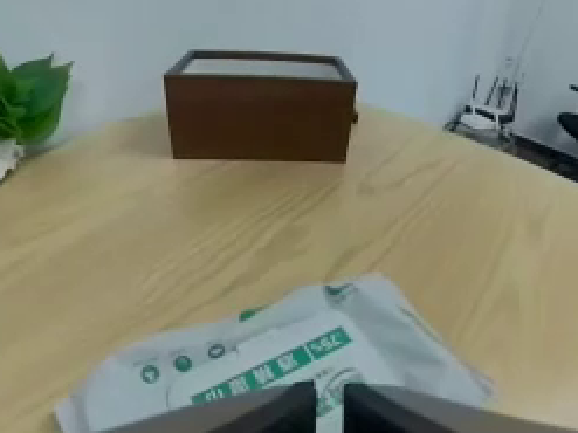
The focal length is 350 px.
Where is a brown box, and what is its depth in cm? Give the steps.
Pixel: (232, 104)
Opposite edges: (166, 103), (351, 108)
Apparent size = sqrt((351 - 166)^2 + (108 - 103)^2) = 185 px
Actual size: about 20.2 cm
Depth = focal length * actual size / apparent size = 350 * 20.2 / 185 = 38.2 cm
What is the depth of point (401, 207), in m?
0.360
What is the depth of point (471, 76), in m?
2.017
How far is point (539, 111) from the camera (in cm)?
246.0
